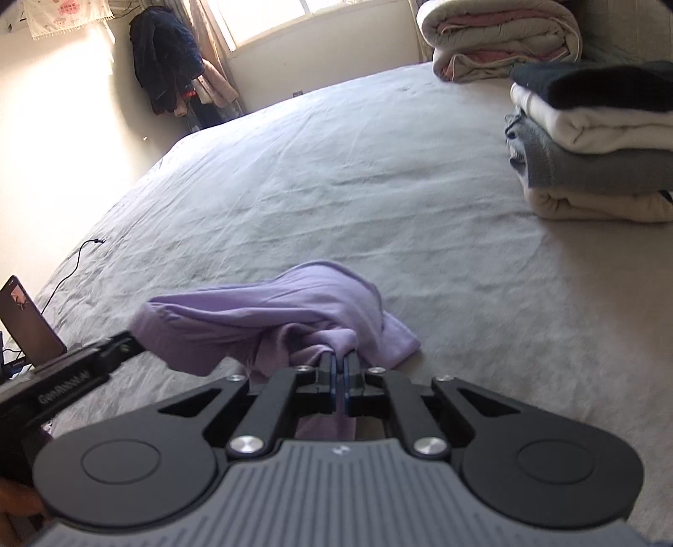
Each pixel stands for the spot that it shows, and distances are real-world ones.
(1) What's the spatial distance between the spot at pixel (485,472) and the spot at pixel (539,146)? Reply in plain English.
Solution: Approximately 27.9 cm.
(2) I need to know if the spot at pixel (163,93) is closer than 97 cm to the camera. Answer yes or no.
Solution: no
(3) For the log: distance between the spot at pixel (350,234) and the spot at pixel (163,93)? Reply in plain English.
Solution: roughly 243.3 cm
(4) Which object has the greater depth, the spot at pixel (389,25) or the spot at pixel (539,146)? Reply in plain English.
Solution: The spot at pixel (389,25), I'd say.
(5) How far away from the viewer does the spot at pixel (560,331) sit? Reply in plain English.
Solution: The spot at pixel (560,331) sits about 18.2 cm away.
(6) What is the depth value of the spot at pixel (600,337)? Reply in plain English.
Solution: Somewhere near 16.4 cm.
